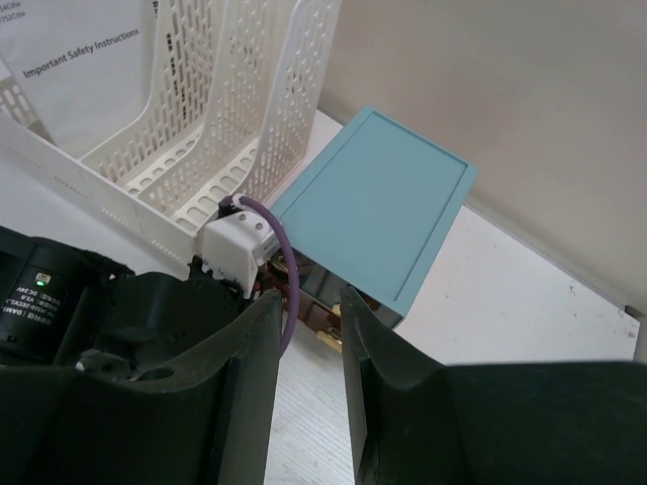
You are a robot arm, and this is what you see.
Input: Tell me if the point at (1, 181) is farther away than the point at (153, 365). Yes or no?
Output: Yes.
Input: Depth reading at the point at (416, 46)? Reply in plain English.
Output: The depth of the point at (416, 46) is 54.7 cm.
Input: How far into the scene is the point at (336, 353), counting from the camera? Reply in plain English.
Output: The point at (336, 353) is at a depth of 47.7 cm.
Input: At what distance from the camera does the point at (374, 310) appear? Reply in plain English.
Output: From where the picture was taken, the point at (374, 310) is about 37.5 cm away.
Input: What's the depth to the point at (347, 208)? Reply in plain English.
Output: The depth of the point at (347, 208) is 40.7 cm.
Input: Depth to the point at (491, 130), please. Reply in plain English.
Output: The point at (491, 130) is at a depth of 56.3 cm.
